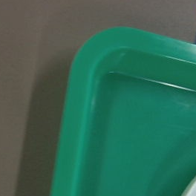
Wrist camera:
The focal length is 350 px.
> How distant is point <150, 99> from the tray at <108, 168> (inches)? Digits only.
2.3
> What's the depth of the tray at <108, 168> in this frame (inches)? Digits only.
9.7
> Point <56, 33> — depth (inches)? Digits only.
9.6
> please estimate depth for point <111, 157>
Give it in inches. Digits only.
9.7
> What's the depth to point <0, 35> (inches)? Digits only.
9.2
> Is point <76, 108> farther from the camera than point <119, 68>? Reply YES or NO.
NO
